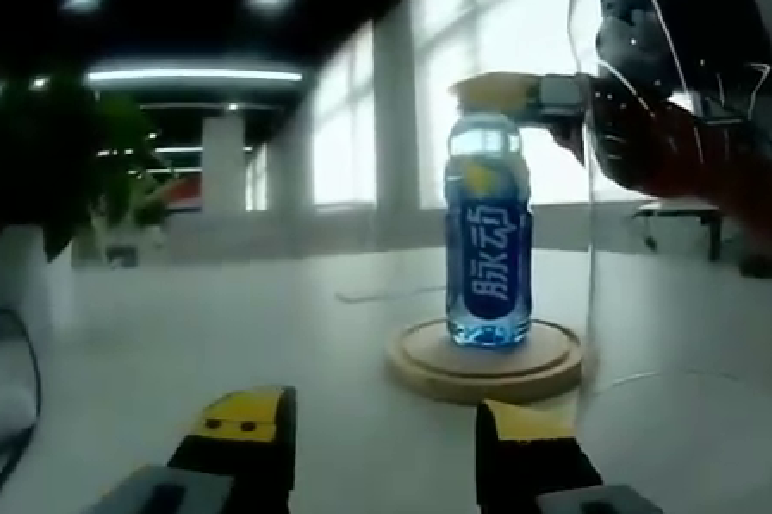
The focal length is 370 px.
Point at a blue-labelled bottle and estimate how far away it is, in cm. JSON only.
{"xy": [488, 218], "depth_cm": 25.7}
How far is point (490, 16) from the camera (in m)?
1.871
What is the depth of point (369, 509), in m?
0.120
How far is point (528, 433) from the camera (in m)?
0.085
